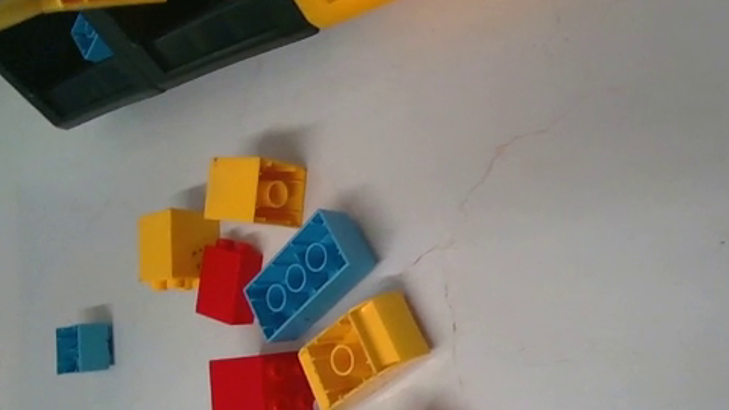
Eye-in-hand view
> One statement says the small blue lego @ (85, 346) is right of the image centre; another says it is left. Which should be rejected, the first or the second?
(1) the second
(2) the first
2
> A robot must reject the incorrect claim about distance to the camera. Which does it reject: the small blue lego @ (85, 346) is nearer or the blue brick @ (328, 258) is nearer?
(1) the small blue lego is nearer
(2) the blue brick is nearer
1
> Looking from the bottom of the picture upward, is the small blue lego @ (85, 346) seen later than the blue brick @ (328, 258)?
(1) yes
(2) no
2
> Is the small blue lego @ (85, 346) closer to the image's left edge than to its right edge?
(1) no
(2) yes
2
